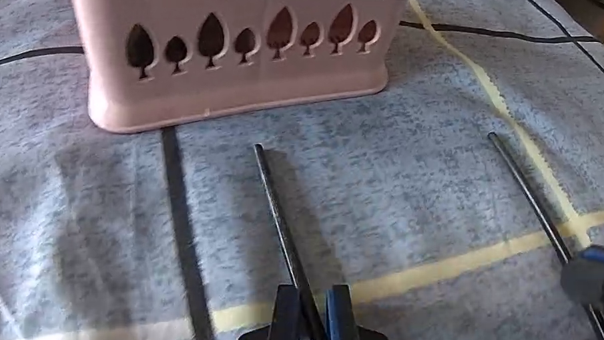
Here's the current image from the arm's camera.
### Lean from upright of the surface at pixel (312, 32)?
2 degrees

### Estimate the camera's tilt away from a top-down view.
38 degrees

